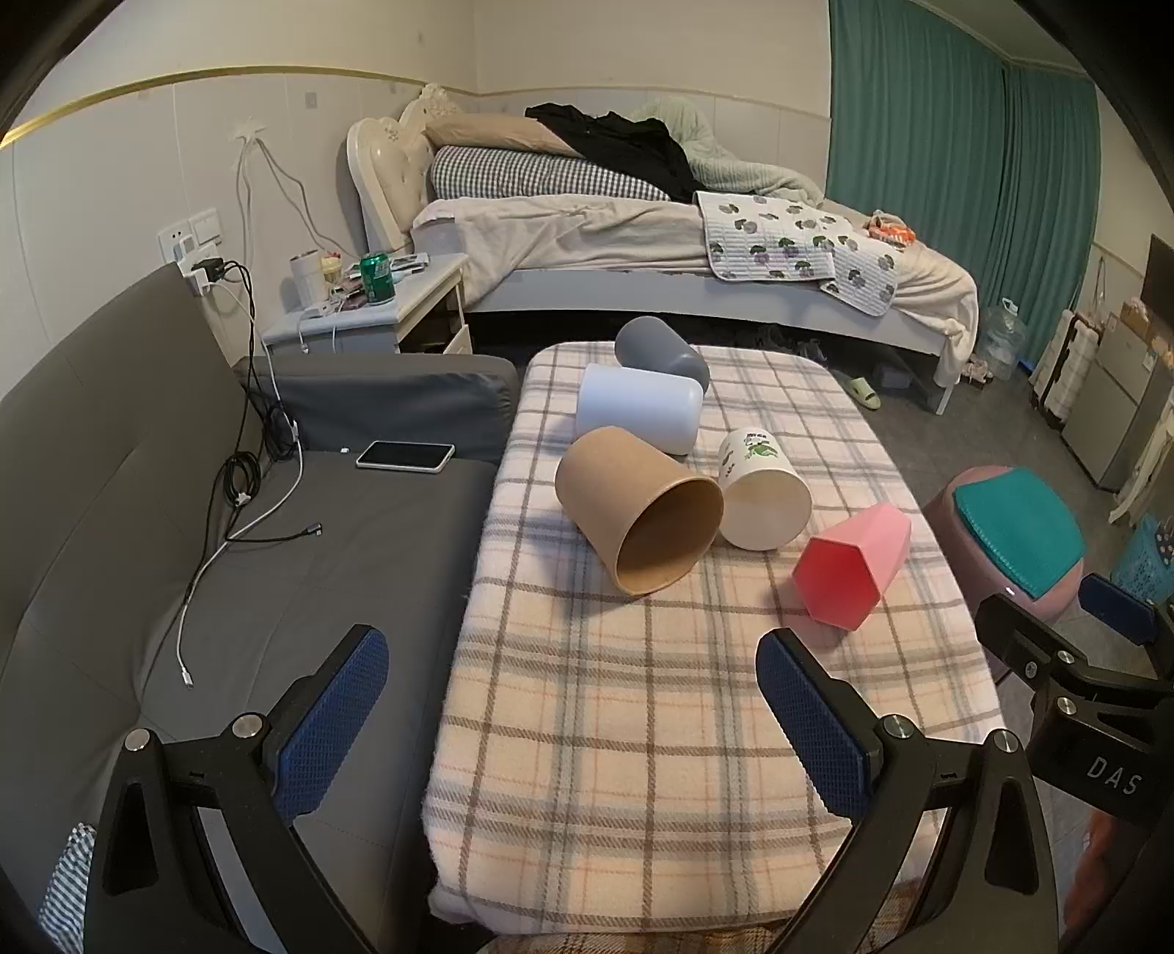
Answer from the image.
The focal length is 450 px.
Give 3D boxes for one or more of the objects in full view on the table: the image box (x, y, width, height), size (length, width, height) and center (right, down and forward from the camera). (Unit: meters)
1. pink hexagonal cup: [792, 503, 119, 127]; [0.097, 0.055, 0.066]; [0.190, 0.060, 0.261] m
2. brown paper cup: [555, 427, 168, 169]; [0.091, 0.082, 0.085]; [0.033, 0.016, 0.297] m

